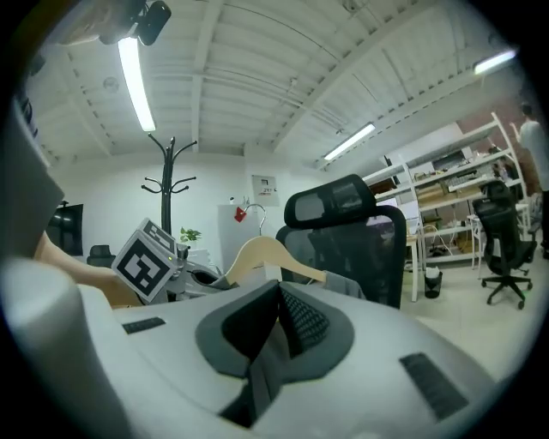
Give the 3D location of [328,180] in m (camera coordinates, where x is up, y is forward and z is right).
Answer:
(1.060, 3.530, 1.518)

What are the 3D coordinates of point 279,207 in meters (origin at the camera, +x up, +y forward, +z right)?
(0.178, 2.317, 0.061)

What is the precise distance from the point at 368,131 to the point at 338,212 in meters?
2.234

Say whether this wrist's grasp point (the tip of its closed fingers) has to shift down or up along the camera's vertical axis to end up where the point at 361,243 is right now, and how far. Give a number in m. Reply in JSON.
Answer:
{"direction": "down", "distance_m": 0.039}

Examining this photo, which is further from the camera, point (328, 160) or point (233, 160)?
point (328, 160)

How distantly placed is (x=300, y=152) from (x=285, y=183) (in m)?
1.051

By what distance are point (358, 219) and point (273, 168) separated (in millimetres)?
2248

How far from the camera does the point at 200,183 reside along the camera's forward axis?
1912 mm

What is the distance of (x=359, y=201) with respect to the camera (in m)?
0.392

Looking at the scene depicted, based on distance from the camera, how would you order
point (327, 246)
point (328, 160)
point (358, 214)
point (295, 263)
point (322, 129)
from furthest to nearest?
point (328, 160) → point (322, 129) → point (327, 246) → point (358, 214) → point (295, 263)

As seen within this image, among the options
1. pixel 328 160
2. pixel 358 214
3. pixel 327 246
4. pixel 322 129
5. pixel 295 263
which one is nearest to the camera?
pixel 295 263

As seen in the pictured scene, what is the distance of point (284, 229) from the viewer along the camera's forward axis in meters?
0.597

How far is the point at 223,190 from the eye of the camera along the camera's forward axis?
2066 mm

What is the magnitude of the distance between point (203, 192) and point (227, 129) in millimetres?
1144

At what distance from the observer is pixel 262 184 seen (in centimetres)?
222.9

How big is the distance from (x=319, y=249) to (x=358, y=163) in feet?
10.839

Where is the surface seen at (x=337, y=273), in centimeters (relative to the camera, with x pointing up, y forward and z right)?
(-19.9, 41.0, 21.8)

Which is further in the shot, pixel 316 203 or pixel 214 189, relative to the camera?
pixel 214 189

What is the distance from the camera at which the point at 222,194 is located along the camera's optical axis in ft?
6.728

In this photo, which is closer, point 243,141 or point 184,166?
point 184,166

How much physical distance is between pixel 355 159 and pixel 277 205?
2399mm

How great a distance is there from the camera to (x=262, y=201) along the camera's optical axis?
2.172 meters

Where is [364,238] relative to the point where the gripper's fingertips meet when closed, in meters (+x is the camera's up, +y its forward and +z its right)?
(-0.022, 0.281, 0.308)

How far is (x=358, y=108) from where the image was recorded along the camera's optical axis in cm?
157.8

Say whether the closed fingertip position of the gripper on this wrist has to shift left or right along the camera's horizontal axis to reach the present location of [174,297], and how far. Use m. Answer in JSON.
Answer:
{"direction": "left", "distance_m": 0.124}

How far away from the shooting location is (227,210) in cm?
153.2

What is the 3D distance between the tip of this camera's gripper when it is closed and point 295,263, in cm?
16.0
